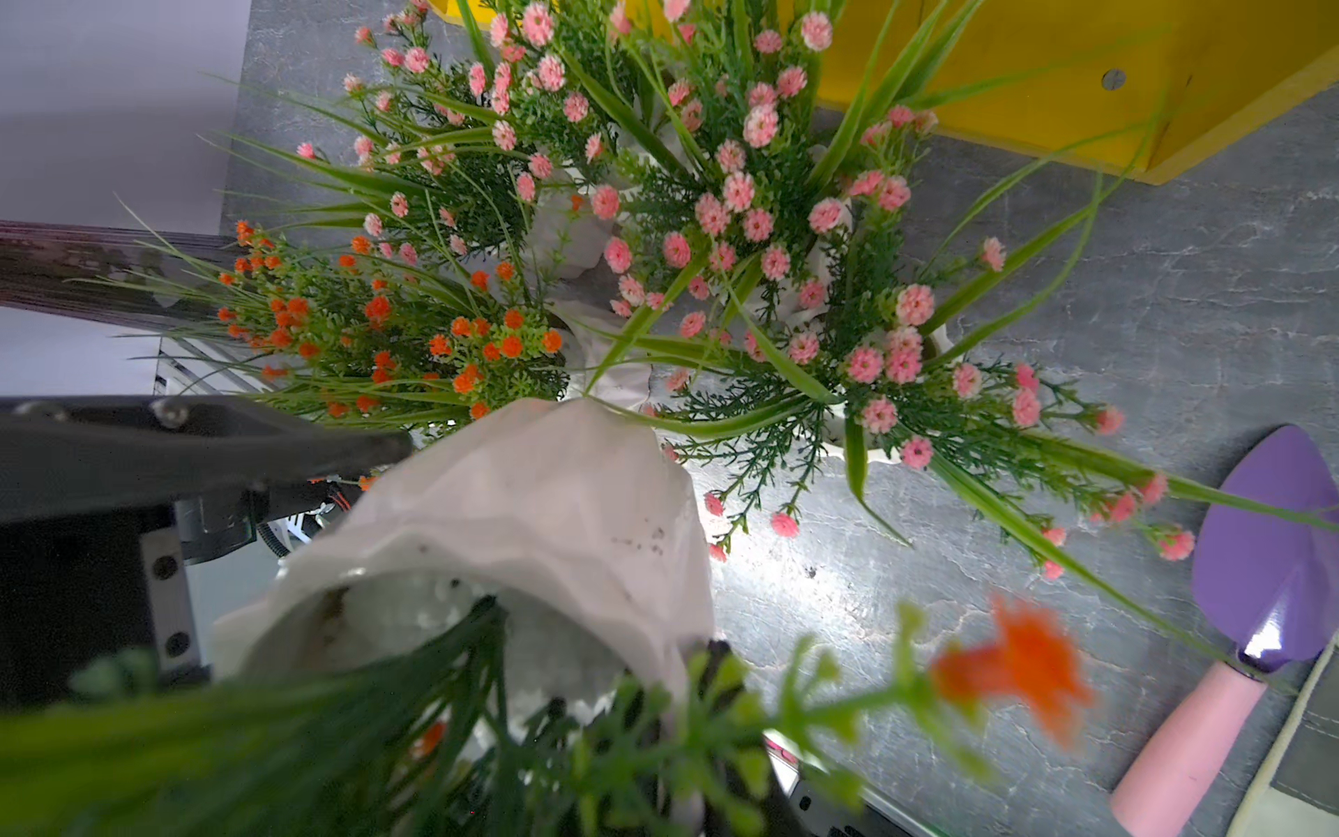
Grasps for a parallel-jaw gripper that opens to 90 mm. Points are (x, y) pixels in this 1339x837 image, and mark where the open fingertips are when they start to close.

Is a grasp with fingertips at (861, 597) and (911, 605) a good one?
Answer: No

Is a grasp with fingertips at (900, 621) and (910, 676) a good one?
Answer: Yes

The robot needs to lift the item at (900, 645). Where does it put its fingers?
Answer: [[879, 625], [931, 640]]

